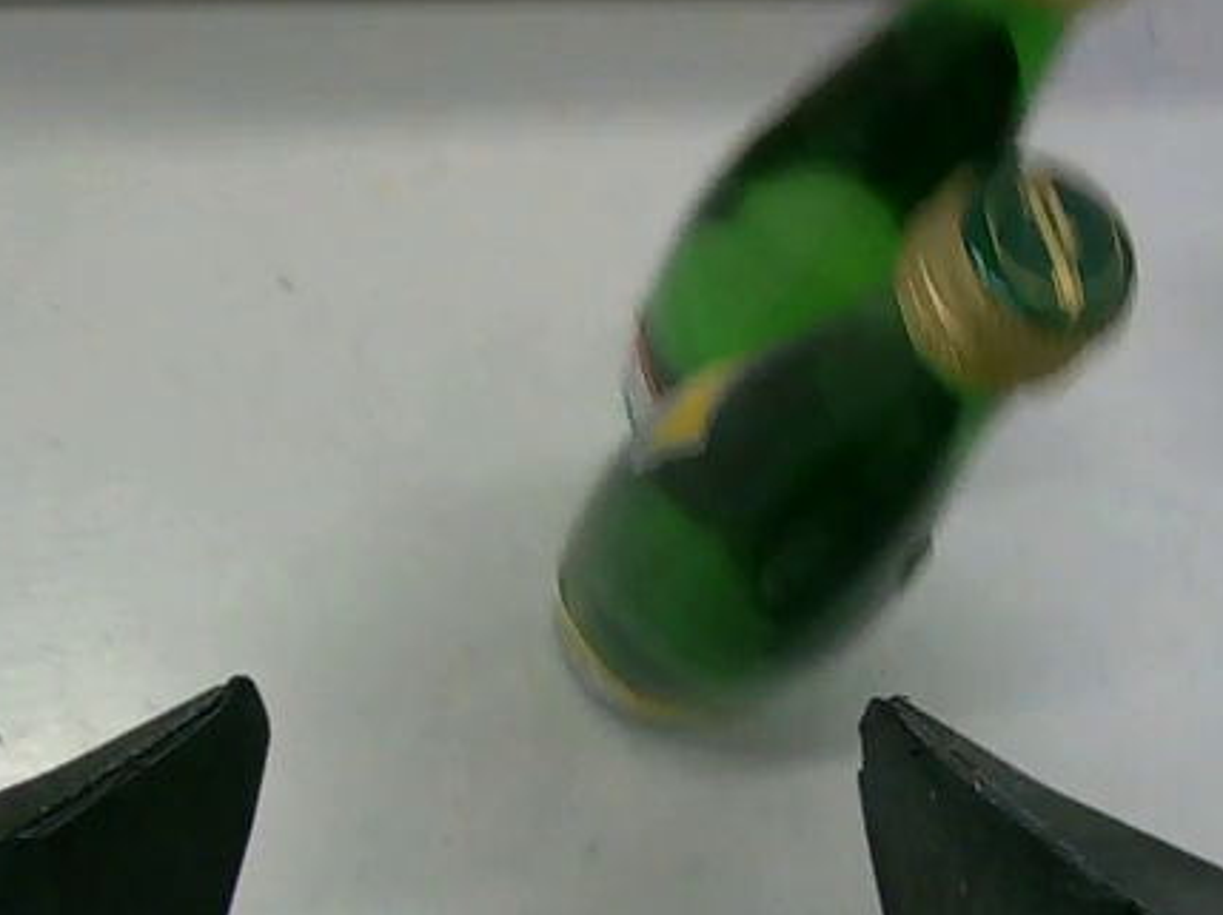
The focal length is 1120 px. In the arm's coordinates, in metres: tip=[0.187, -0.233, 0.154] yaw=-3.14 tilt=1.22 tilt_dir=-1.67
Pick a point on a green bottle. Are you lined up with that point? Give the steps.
Green bottle: pixel (756, 523)
Going straight down, the gripper lands at: (431, 831)
Gap right in the image ~ 0.039 m
Gap up in the image ~ 0.041 m
Image right, in the arm's axes = (cos(yaw), sin(yaw)) = (cos(-3.14), sin(-3.14)) = (-1.000, -0.002)
Image up, in the arm's axes = (-sin(yaw), cos(yaw)) = (0.002, -1.000)
Move = gap right * image right + gap up * image up = 0.039 * (-1.000, -0.002) + 0.041 * (0.002, -1.000) = (-0.039, -0.041) m
New position = tip + move = (0.187, -0.233) + (-0.039, -0.041) = (0.148, -0.274) m
Distance to move = sqrt((-0.039)**2 + (-0.041)**2) = 0.057 m
Lined up (within 0.02 m)? 0.057 >= 0.02, so no
